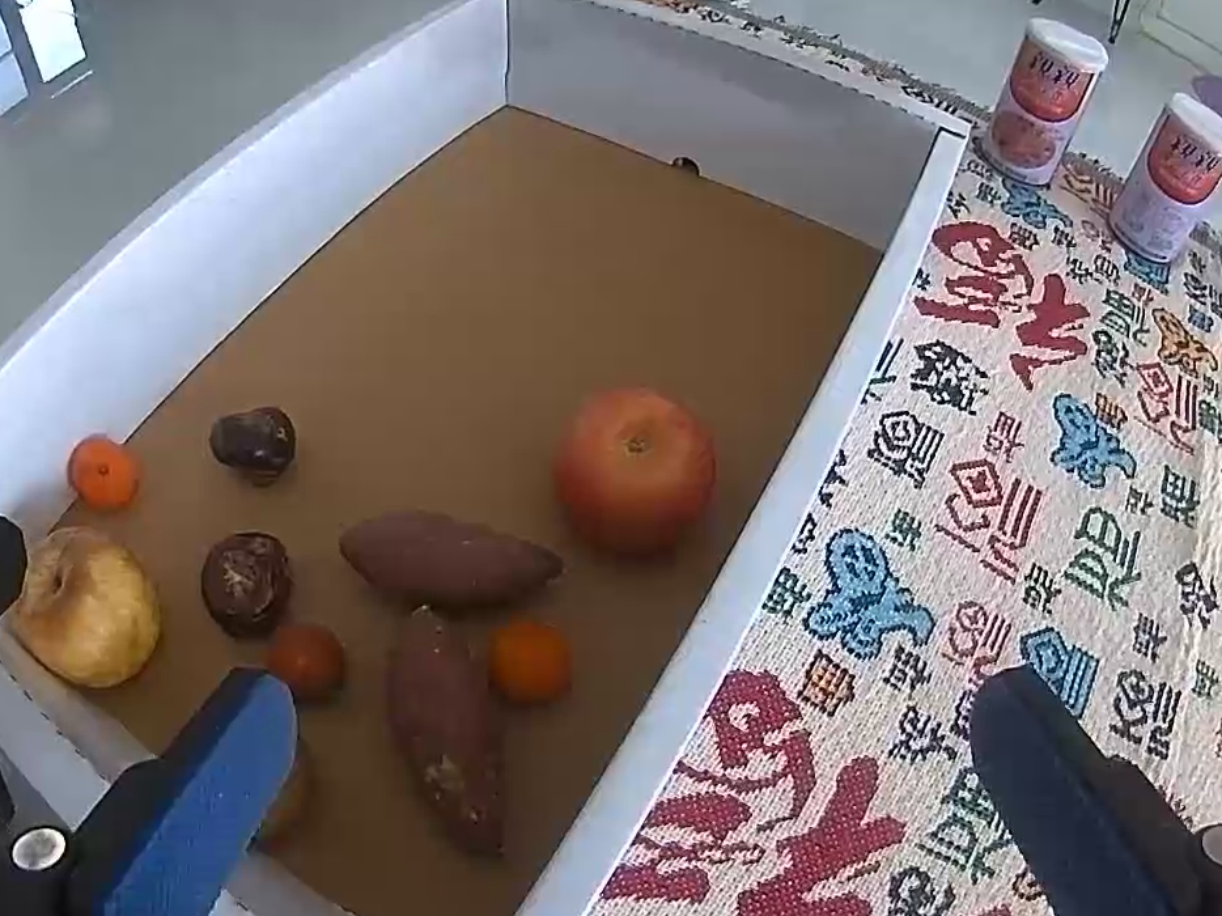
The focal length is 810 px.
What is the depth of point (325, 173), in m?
0.414
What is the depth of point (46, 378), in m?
0.294
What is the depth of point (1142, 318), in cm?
47.6
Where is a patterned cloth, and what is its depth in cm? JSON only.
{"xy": [1205, 589], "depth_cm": 35.9}
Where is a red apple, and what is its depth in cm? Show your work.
Position in the image: (636, 469)
Endpoints: (593, 547), (675, 401)
Apparent size = sqrt((675 - 593)^2 + (547 - 401)^2) = 167 px
Real size ≈ 7.0 cm
Depth = focal length * real size / apparent size = 810 * 7.0 / 167 = 34.0 cm
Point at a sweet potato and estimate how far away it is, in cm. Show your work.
Position in the image: (449, 560)
Endpoints: (339, 542), (550, 584)
Apparent size = sqrt((550 - 339)^2 + (584 - 542)^2) = 215 px
Real size ≈ 8.9 cm
Depth = focal length * real size / apparent size = 810 * 8.9 / 215 = 33.5 cm
